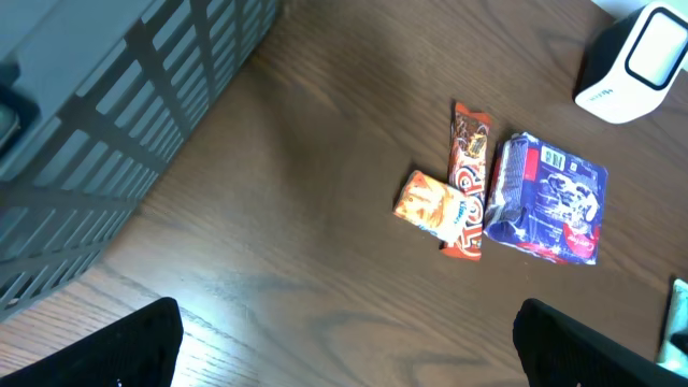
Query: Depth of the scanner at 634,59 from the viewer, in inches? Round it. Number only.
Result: 17
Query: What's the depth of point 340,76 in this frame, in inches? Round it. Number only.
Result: 15
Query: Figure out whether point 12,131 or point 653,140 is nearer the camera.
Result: point 12,131
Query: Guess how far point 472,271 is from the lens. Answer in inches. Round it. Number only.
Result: 16
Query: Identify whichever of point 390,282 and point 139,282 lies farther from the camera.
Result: point 390,282
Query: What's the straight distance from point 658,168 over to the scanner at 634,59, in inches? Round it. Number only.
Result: 7
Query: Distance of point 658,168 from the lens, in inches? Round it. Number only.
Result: 20
